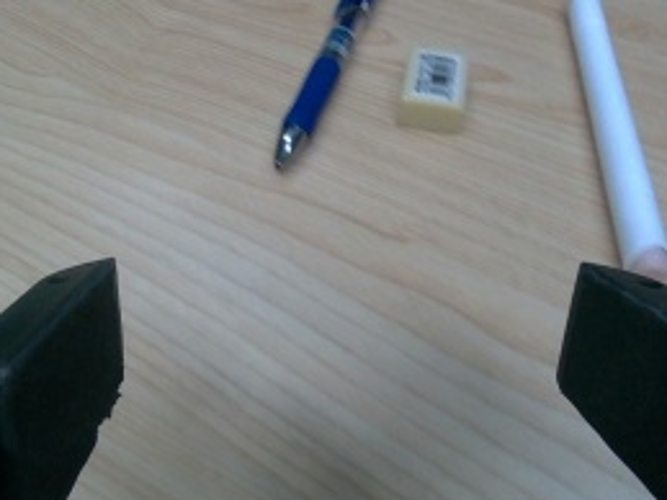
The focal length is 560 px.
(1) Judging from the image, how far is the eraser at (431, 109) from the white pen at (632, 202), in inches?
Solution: ~2.8 inches.
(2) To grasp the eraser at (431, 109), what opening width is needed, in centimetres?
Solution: ~2.1 centimetres.
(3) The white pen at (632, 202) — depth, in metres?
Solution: ~0.174 metres.
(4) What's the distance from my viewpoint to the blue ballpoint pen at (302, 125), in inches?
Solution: ~7.7 inches.
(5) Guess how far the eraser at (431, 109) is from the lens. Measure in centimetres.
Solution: ~19.8 centimetres.
